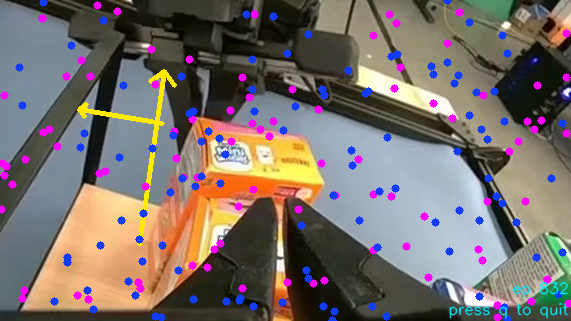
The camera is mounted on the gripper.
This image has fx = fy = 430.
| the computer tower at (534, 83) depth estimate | 11 ft |
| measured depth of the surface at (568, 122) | 12 ft |
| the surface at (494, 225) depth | 2 ft |
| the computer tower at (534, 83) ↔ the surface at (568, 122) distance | 2 ft |
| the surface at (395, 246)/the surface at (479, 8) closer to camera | the surface at (395, 246) |
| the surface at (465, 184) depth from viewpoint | 2 ft |
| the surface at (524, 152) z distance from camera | 10 ft |
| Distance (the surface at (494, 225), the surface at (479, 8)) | 16 ft |
